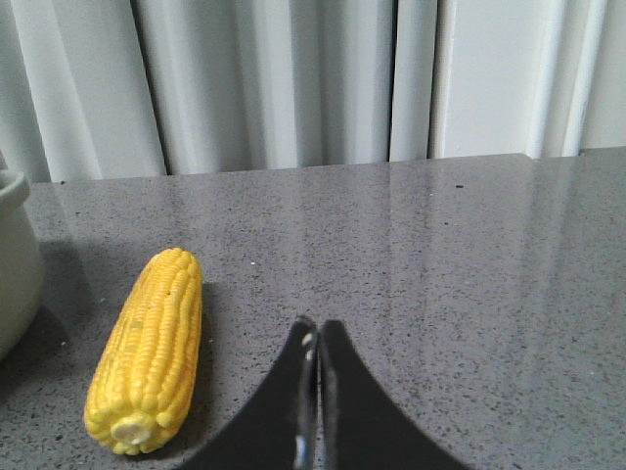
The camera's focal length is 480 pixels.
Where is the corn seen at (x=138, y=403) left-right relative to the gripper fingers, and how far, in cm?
left 8.3

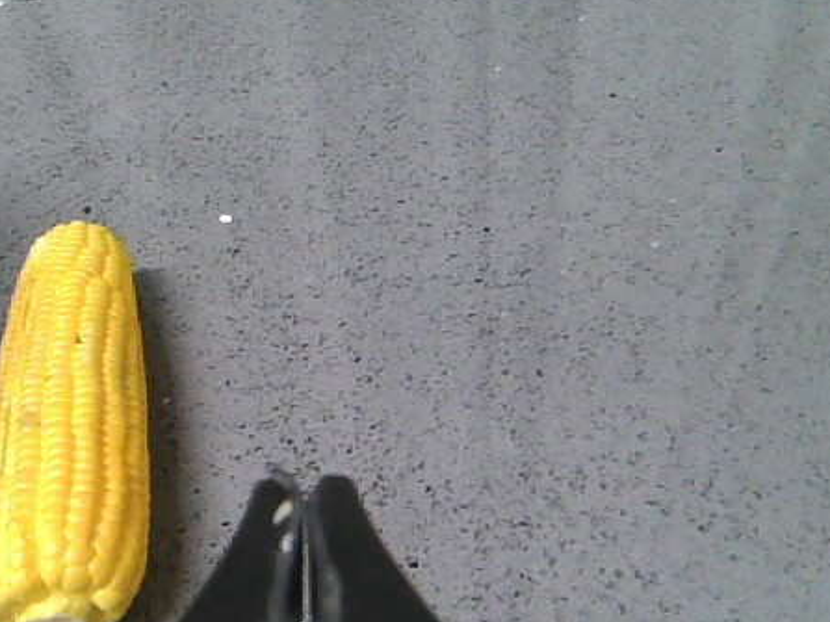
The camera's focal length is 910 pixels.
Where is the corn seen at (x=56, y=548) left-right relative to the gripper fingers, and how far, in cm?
left 6.3

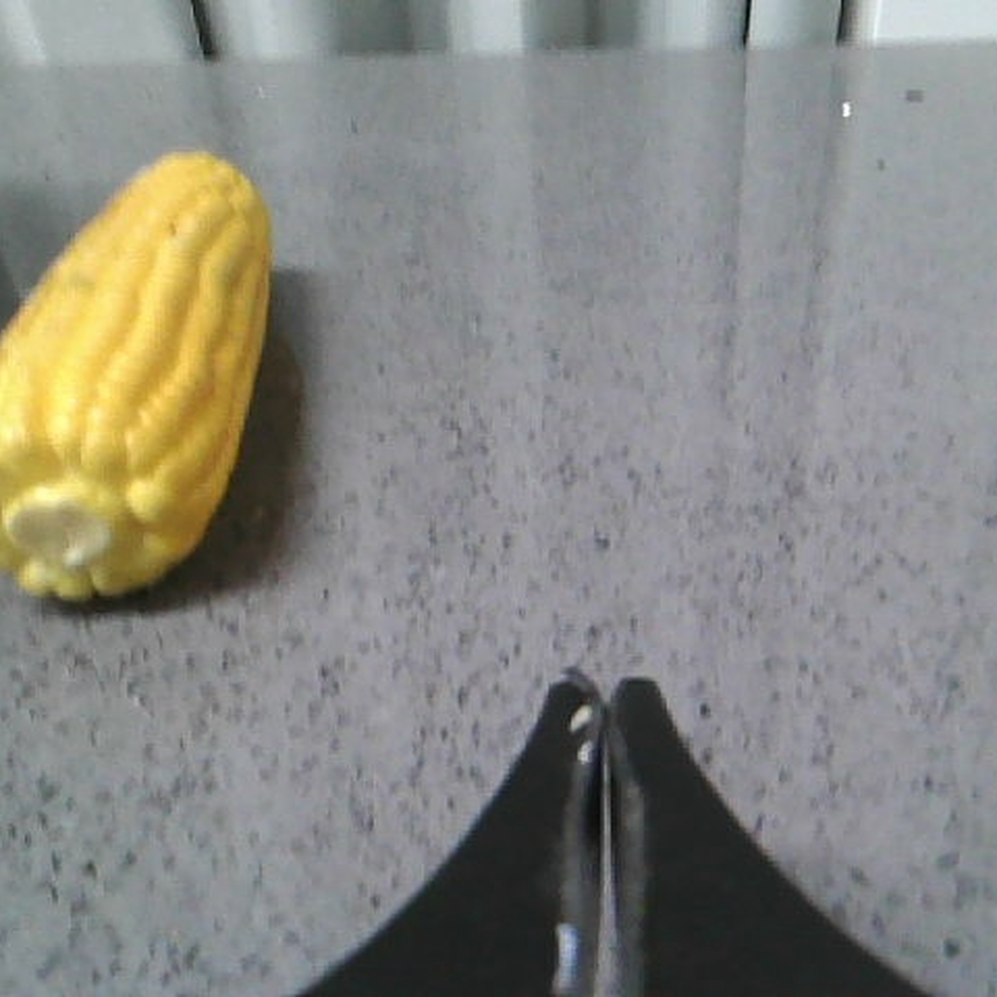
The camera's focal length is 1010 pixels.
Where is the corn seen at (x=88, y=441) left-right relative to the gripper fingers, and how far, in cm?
left 9.1

